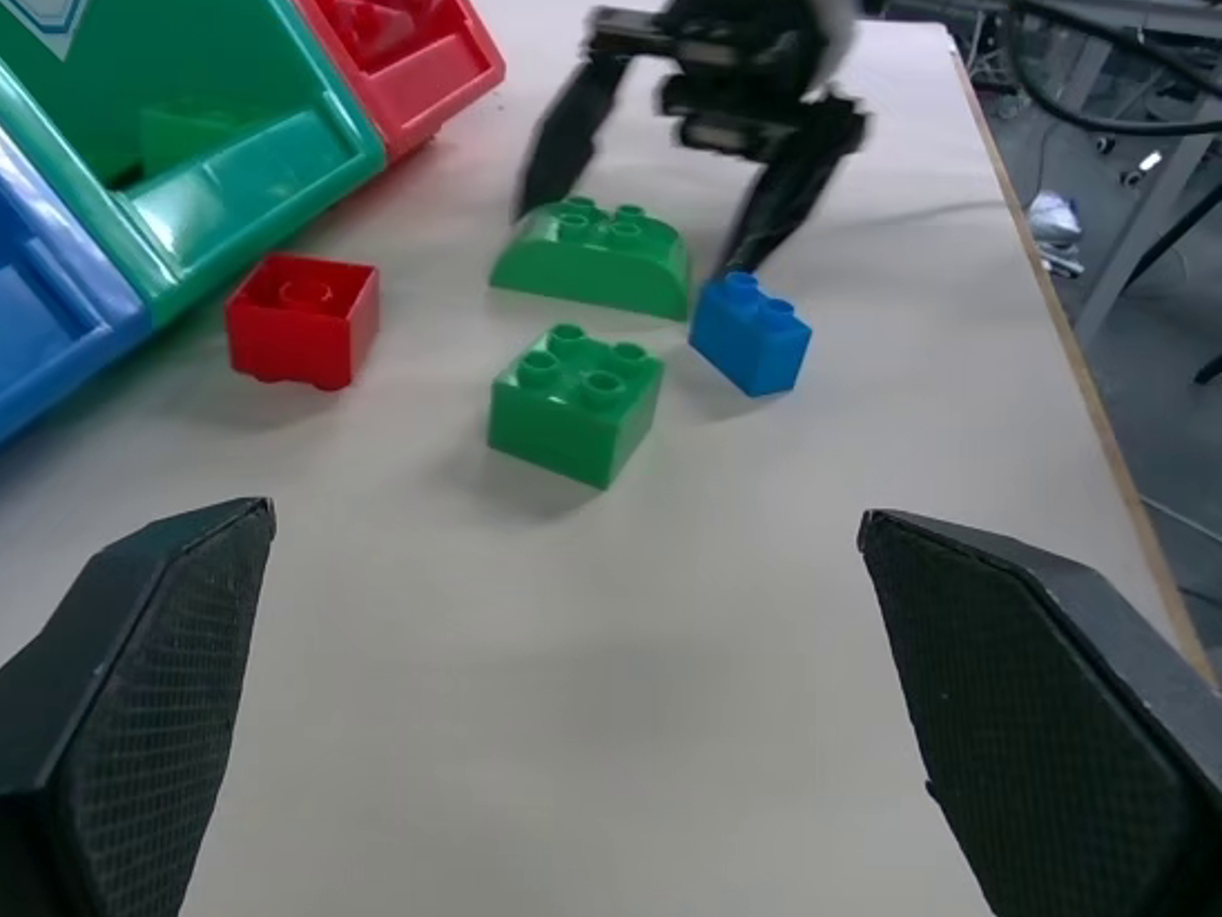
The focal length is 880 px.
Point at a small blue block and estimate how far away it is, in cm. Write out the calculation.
Pixel: (748, 331)
Opposite edges: (703, 295), (798, 373)
Apparent size = sqrt((798 - 703)**2 + (373 - 295)**2) = 123 px
Real size ~ 3.5 cm
Depth = focal length * real size / apparent size = 880 * 3.5 / 123 = 25.0 cm
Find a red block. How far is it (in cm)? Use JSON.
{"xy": [302, 320], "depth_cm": 21.7}
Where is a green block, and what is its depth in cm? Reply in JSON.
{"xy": [576, 402], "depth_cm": 20.2}
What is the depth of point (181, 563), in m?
0.077
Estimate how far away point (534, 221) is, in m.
0.283
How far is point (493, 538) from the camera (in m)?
0.194
